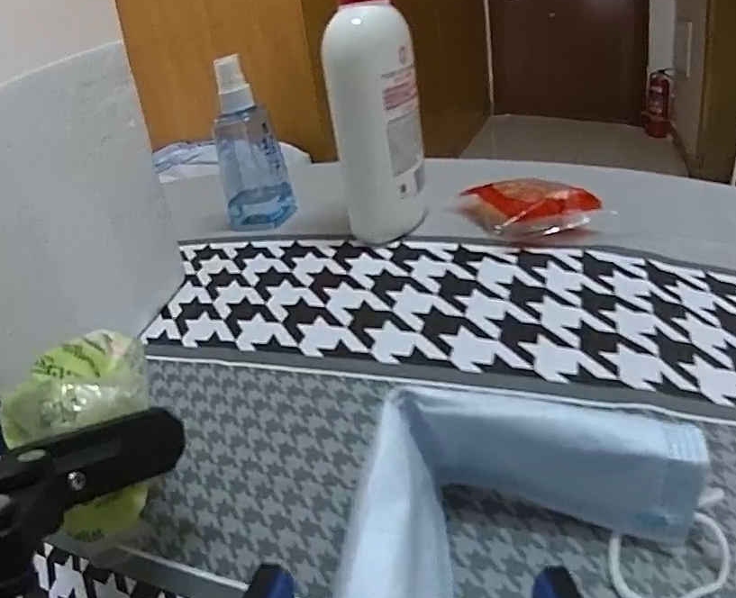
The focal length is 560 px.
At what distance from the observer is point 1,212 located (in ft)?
0.638

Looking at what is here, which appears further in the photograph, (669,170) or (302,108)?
(669,170)

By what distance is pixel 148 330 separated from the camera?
0.299 m

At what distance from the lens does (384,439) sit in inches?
5.41

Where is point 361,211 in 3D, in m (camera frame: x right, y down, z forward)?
(-0.004, -0.053, 0.329)

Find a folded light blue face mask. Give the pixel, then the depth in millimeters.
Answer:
(411,542), 121 millimeters

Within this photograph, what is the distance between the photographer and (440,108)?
97.41 inches

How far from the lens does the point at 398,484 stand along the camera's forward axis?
0.423 ft

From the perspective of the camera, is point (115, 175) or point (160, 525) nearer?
point (160, 525)

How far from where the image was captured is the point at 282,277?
1.052 ft

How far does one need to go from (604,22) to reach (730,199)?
3.431 metres

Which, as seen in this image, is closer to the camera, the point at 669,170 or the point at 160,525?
the point at 160,525

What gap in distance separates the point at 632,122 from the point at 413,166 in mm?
3649

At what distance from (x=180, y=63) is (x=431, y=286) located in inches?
57.62

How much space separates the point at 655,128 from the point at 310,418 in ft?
11.752

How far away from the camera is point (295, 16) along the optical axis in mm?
1275

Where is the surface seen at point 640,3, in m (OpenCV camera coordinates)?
(1.625, -2.022, 2.875)

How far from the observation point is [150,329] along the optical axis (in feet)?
0.986
